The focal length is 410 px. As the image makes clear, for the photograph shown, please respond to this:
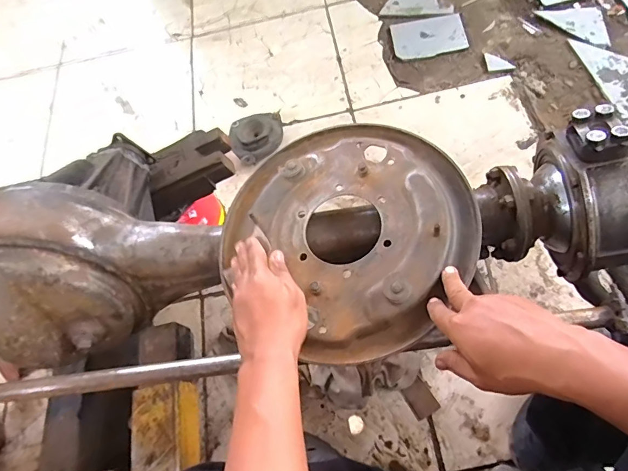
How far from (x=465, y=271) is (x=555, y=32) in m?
0.884

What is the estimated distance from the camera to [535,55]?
0.956 meters

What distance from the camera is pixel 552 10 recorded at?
3.271 ft

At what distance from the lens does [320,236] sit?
1.712 ft

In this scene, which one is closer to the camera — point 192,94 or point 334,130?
point 334,130

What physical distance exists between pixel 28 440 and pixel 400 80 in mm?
1089

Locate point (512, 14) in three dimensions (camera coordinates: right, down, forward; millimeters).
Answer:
(520, -578, 1027)

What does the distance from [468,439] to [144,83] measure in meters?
1.127

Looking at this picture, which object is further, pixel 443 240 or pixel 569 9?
pixel 569 9

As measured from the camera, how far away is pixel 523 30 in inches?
39.34

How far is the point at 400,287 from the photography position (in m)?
0.408

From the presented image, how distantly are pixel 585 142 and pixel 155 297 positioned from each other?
55.9cm

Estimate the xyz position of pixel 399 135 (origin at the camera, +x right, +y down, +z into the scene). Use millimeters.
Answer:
(111, -129, 520)

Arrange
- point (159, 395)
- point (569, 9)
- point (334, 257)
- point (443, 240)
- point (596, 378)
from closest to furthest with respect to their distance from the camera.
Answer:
point (596, 378) < point (443, 240) < point (334, 257) < point (159, 395) < point (569, 9)

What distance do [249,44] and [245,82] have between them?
0.425 ft

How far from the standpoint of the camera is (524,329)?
29.6 centimetres

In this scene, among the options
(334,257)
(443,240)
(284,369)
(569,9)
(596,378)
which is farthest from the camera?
(569,9)

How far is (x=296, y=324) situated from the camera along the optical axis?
397mm

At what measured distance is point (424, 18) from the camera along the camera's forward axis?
1.066m

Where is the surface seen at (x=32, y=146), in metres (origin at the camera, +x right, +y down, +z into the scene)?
(-0.689, -0.219, 1.081)

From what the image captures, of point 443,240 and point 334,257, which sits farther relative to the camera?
point 334,257

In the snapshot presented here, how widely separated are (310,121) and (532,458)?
0.816m

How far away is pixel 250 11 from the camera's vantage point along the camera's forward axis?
1.174 meters
